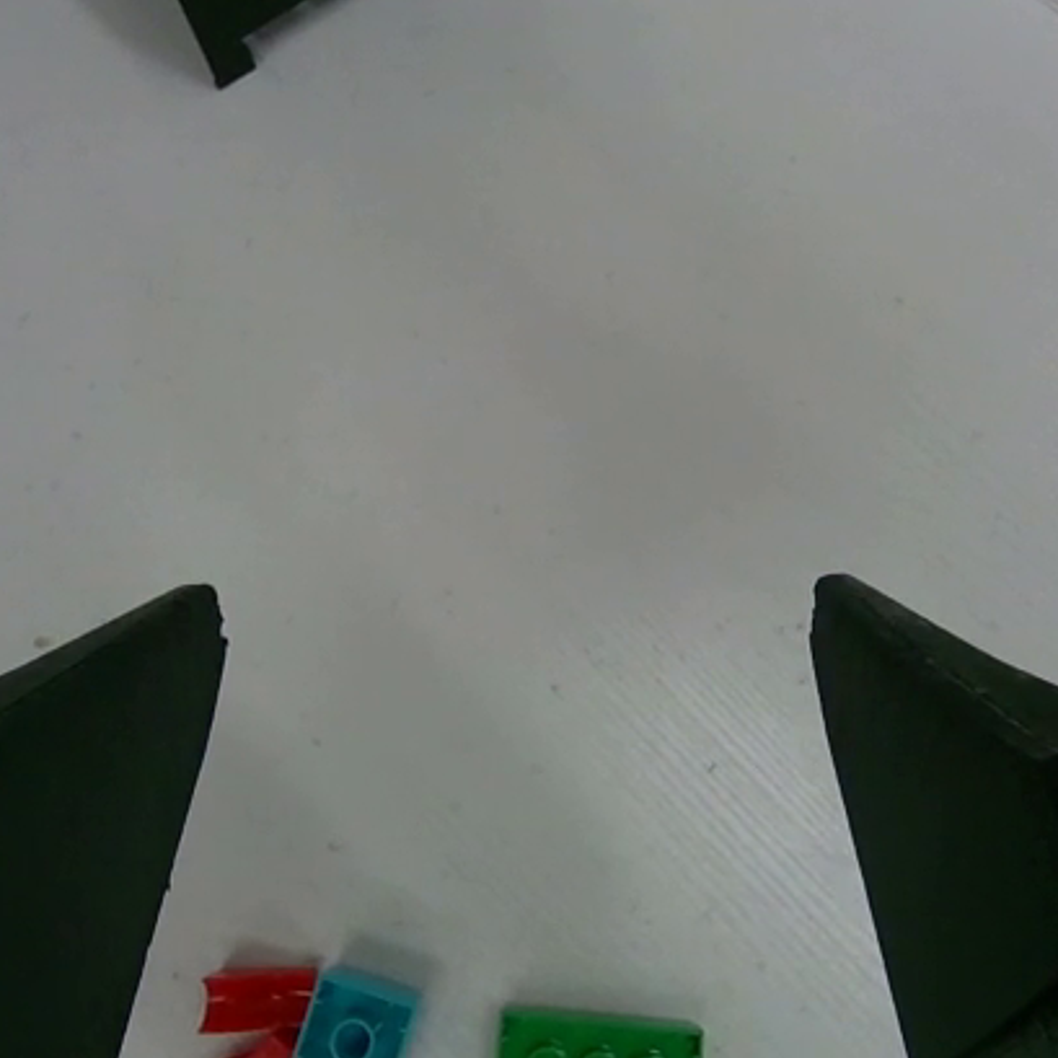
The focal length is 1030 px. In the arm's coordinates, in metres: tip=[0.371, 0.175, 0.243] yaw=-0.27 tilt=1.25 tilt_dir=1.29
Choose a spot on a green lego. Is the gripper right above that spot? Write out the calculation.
Green lego: at (549, 1046)
Where the gripper would land: (530, 760)
Gap right in the picture ~ 0.005 m
Gap up in the picture ~ -0.087 m
Picture right, in the arm's axes = (cos(yaw), sin(yaw)) = (cos(-0.27), sin(-0.27)) = (0.964, -0.267)
Picture up, in the arm's axes = (-sin(yaw), cos(yaw)) = (0.267, 0.964)
Move = gap right * picture right + gap up * picture up = 0.005 * (0.964, -0.267) + (-0.087) * (0.267, 0.964) = (-0.018, -0.085) m
Target = tip + move = (0.371, 0.175) + (-0.018, -0.085) = (0.353, 0.090) m
Distance to move = sqrt((-0.018)**2 + (-0.085)**2) = 0.087 m
Lined up (within 0.02 m)? 0.087 >= 0.02, so no
